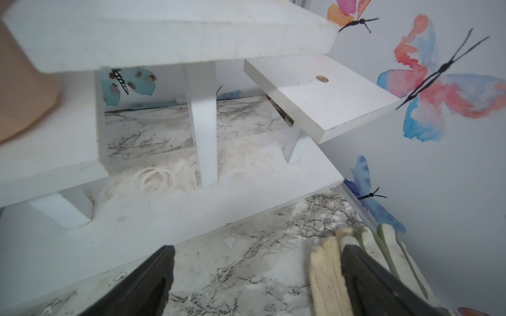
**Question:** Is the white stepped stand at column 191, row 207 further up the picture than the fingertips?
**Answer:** Yes

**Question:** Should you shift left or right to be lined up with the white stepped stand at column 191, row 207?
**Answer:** Left

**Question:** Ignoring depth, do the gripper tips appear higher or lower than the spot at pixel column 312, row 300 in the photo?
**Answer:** Higher

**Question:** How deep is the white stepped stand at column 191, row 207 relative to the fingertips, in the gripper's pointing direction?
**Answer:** 13.0 cm

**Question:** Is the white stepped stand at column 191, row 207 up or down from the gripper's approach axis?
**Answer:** Down

